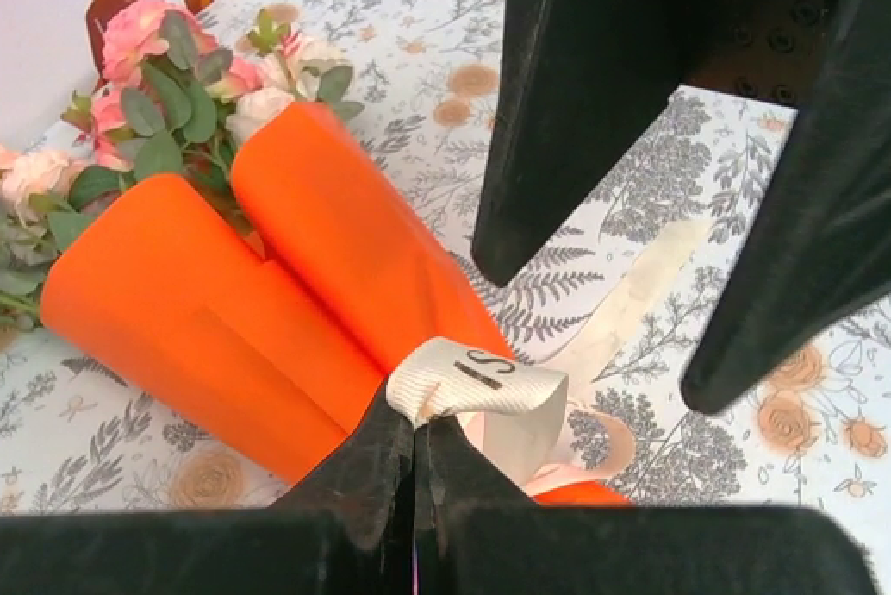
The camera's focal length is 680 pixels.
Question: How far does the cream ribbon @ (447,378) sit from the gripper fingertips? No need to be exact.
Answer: Around 2 centimeters.

